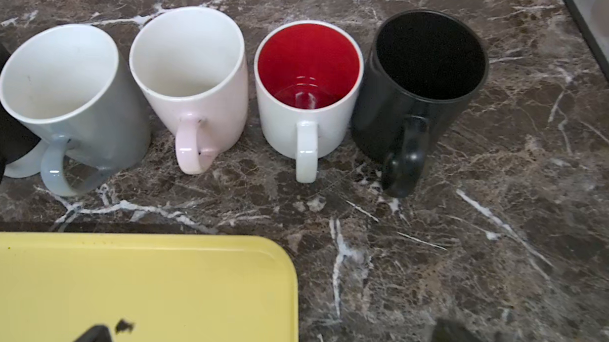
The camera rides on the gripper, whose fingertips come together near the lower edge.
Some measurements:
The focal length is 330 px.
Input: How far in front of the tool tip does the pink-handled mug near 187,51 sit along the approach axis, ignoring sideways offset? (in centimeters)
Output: 21.5 centimeters in the pointing direction.
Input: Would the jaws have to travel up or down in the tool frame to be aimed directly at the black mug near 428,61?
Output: It's up in the gripper's frame.
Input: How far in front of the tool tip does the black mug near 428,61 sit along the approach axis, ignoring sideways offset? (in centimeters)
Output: 22.0 centimeters in the pointing direction.
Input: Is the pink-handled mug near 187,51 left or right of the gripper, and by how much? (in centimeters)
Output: 6.7 centimeters to the left or so.
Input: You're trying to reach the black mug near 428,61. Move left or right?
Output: Right, judging by the image.
